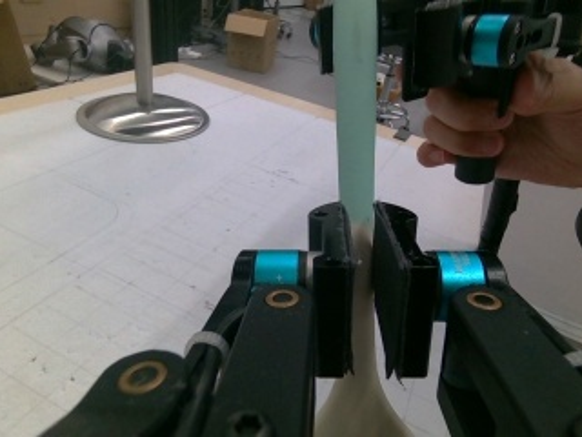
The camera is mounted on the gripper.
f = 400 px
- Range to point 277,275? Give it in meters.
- about 0.084 m
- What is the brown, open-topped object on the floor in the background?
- A cardboard box
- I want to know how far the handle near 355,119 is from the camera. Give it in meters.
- about 0.091 m
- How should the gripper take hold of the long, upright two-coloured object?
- Close the jaws gently on its narrow part
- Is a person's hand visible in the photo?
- Yes, on the right
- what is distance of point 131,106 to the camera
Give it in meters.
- about 0.475 m
